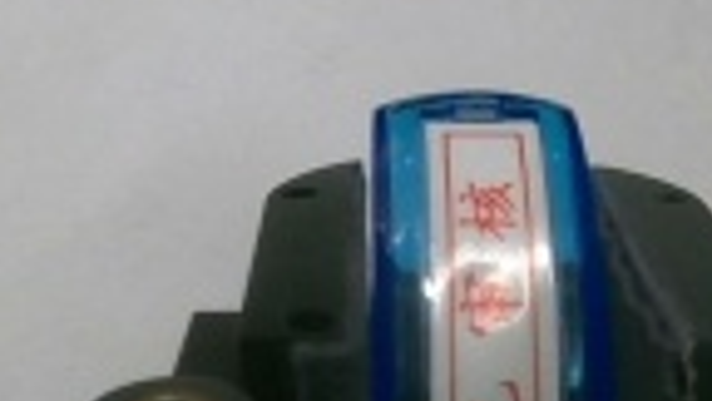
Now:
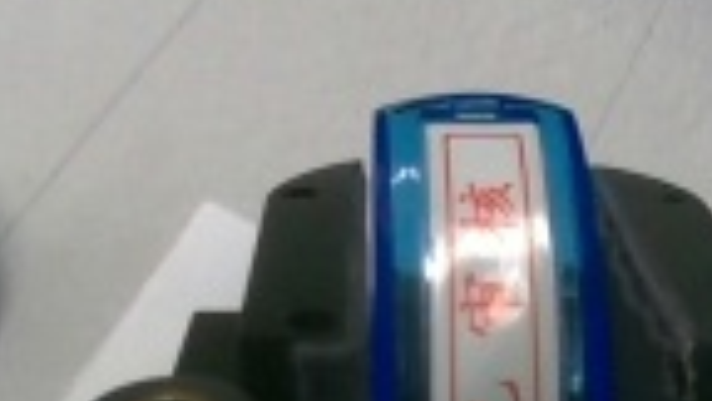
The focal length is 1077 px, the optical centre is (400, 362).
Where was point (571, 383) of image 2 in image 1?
moved
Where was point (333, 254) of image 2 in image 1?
on the gripper
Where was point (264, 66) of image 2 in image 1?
out of view
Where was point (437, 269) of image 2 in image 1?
moved
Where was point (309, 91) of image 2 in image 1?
out of view
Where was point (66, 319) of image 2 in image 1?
out of view
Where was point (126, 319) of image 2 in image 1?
out of view
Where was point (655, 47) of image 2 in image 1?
out of view
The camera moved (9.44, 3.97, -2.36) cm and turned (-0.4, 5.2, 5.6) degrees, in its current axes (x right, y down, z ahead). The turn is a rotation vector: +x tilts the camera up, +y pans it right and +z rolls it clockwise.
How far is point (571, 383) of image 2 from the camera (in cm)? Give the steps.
Match in image 1: it moved, so can't triangulate
Depth ~ 9.5 cm
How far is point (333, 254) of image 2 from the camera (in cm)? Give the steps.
Match in image 1: it moves with the camera, so can't triangulate
Depth ~ 9.3 cm
